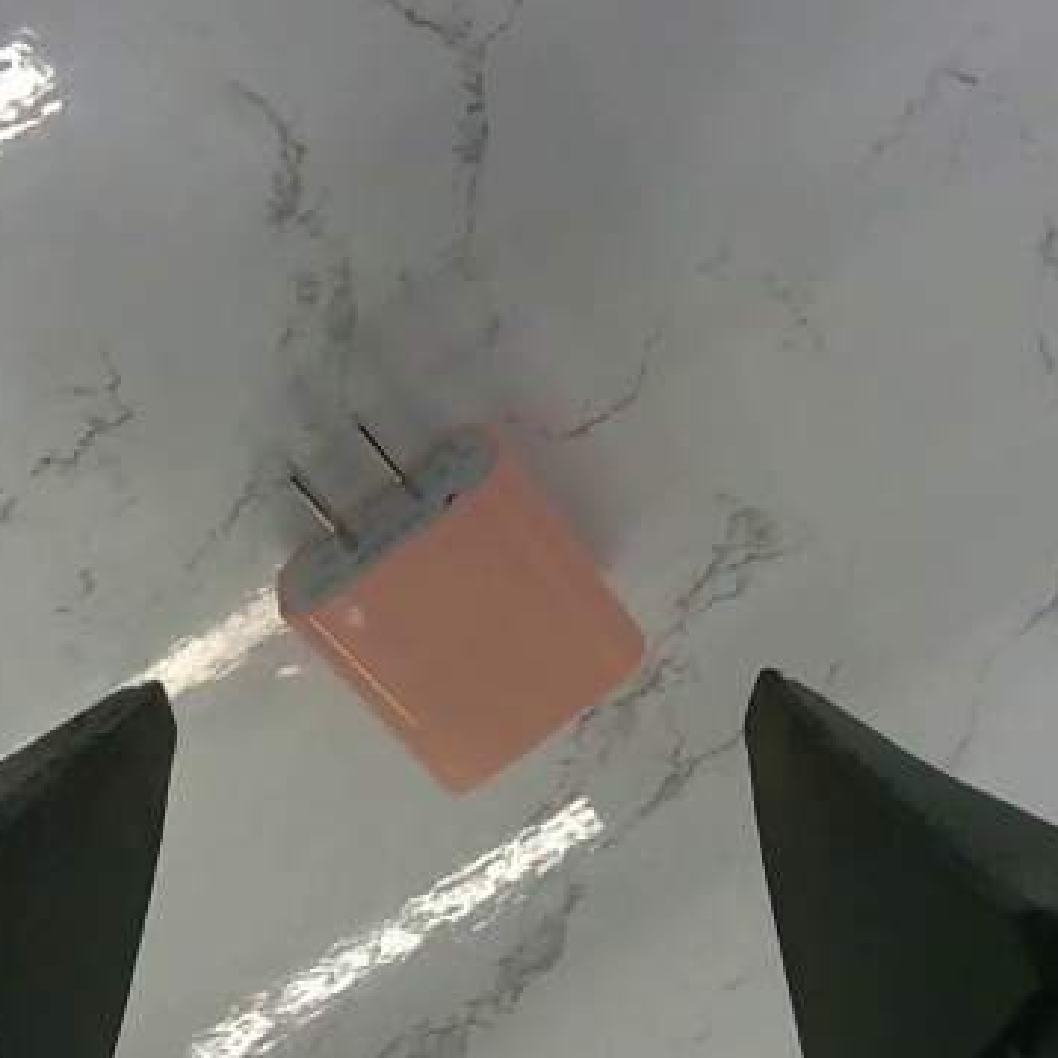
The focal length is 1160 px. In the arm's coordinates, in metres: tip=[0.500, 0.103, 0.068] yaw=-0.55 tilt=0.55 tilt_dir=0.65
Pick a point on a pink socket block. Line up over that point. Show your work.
Pink socket block: at (456, 607)
Where the gripper would land: (421, 634)
Gap right in the picture ≈ 0.006 m
Gap up in the picture ≈ 0.004 m
Picture right, in the arm's axes = (cos(yaw), sin(yaw)) = (cos(-0.55), sin(-0.55)) = (0.853, -0.523)
Picture up, in the arm's axes = (-sin(yaw), cos(yaw)) = (0.523, 0.853)
Move = gap right × picture right + gap up × picture up = 0.006 × (0.853, -0.523) + 0.004 × (0.523, 0.853) = (0.007, 0.000) m
Target = tip + move = (0.500, 0.103) + (0.007, 0.000) = (0.507, 0.103) m
Distance to move = √(0.007² + 0.000²) = 0.007 m
Already lined up (within 0.02 m)? 0.007 < 0.02, so yes
